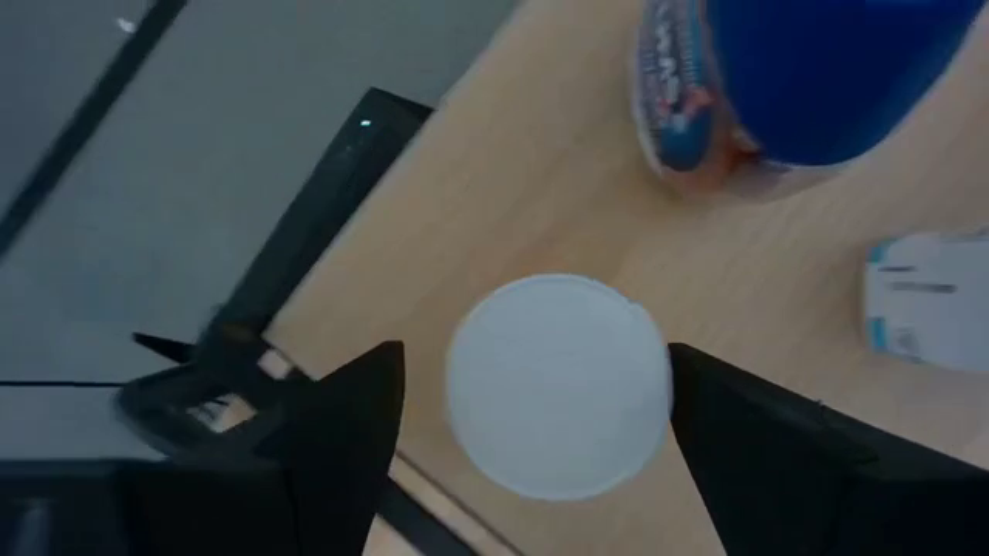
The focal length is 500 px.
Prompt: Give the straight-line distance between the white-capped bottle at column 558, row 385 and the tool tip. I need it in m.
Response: 0.016 m

